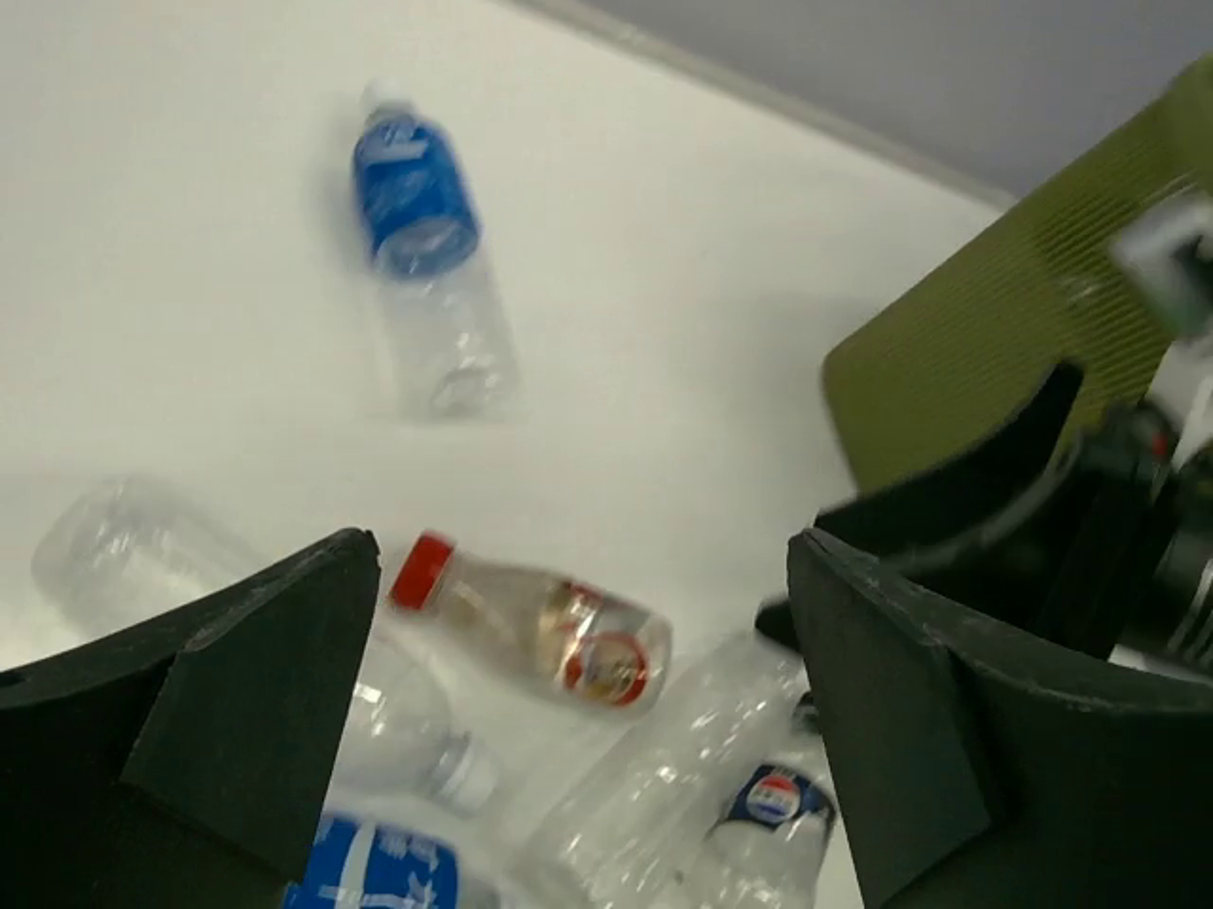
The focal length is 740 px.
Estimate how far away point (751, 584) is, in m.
0.504
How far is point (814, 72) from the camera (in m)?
0.725
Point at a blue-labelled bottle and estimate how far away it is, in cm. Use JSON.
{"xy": [448, 332], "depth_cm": 45.7}
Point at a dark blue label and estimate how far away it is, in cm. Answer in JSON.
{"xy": [423, 228], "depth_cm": 41.2}
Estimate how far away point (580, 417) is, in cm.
48.3
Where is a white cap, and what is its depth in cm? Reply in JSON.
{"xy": [469, 775], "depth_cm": 33.2}
